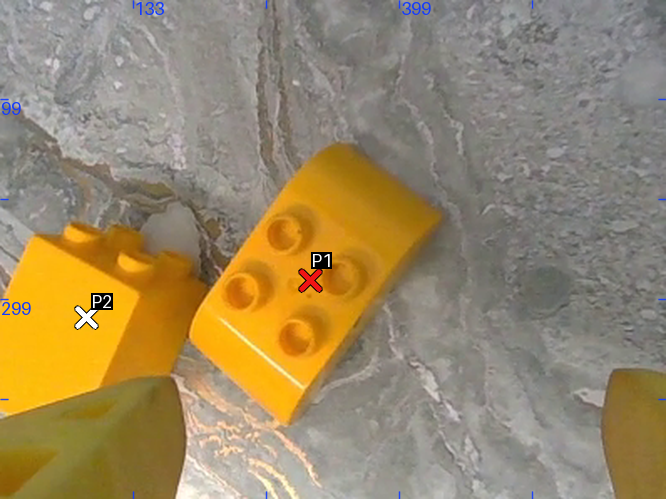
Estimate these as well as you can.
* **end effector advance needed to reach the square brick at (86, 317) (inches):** 1.8
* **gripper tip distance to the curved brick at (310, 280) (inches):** 2.2
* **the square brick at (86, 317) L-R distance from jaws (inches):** left 2.6
